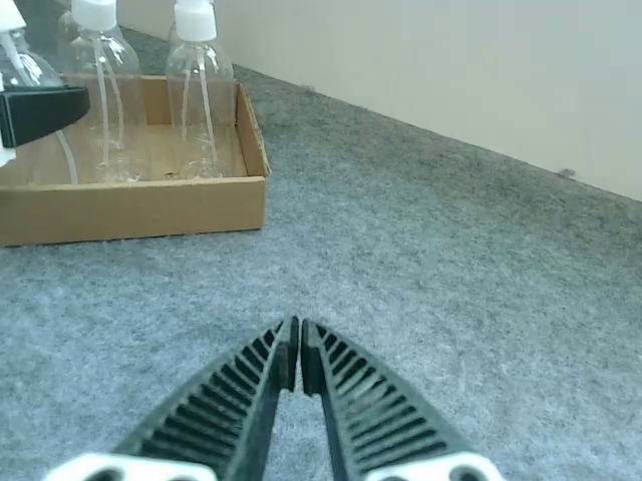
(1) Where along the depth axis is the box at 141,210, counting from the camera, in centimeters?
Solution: approximately 26.6 centimeters
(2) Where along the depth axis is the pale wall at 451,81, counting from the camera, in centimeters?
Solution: approximately 41.1 centimeters
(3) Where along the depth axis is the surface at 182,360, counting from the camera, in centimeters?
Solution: approximately 22.2 centimeters
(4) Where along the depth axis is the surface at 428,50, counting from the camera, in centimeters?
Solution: approximately 40.6 centimeters
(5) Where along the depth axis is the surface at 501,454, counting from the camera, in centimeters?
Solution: approximately 20.8 centimeters
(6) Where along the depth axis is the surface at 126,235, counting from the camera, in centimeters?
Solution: approximately 27.5 centimeters
